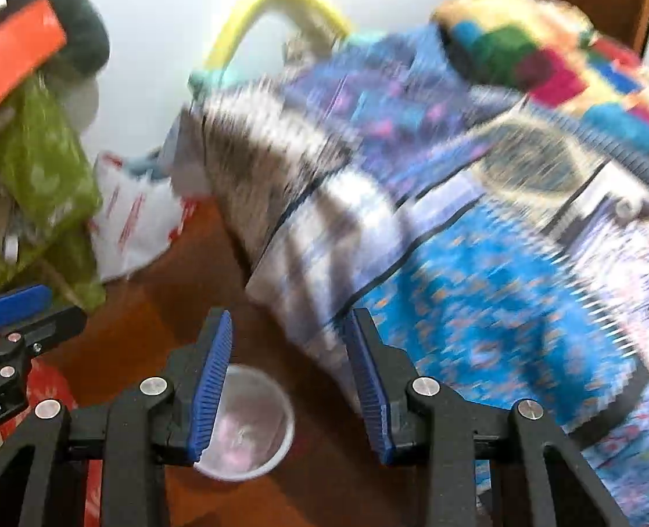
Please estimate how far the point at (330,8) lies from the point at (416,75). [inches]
Somewhere around 29.9 in.

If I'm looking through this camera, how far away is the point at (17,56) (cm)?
28.6 cm from the camera.

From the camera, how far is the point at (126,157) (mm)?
Close to 968 mm.

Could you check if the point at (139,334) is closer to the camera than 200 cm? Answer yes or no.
Yes.

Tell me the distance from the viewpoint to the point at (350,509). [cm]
It's about 56.6 cm away.

